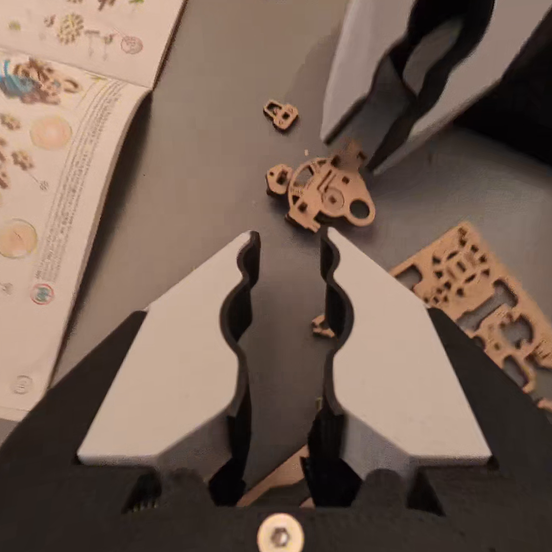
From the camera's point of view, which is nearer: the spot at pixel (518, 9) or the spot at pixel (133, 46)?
The spot at pixel (518, 9) is nearer.

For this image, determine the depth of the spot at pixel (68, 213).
Depth: 6.1 inches.

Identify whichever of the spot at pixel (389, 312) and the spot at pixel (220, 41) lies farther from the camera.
The spot at pixel (220, 41) is the farther one.

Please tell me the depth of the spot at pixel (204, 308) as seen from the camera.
It's 3.8 inches away.

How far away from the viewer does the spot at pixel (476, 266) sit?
The spot at pixel (476, 266) sits about 7.3 inches away.

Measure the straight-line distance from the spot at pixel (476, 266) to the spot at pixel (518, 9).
Roughly 4.2 inches.

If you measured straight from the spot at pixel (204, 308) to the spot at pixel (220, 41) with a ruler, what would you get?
The distance is about 6.7 inches.

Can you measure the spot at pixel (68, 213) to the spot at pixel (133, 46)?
The distance is about 3.7 inches.

